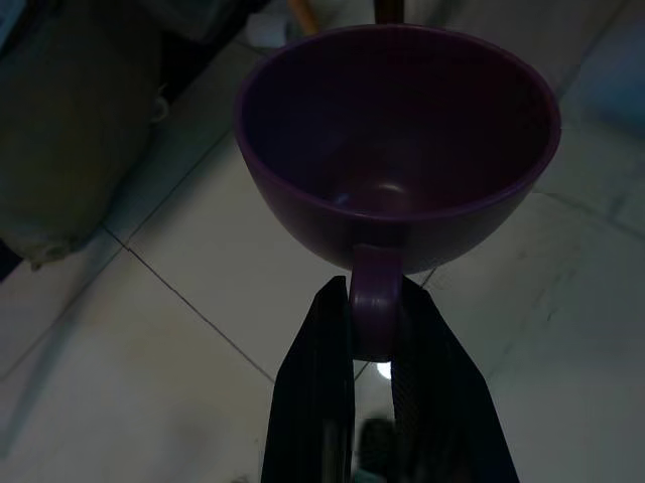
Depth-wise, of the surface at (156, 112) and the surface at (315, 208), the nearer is the surface at (315, 208).
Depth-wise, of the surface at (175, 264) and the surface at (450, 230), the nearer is the surface at (450, 230).
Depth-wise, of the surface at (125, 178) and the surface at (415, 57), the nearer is the surface at (415, 57).
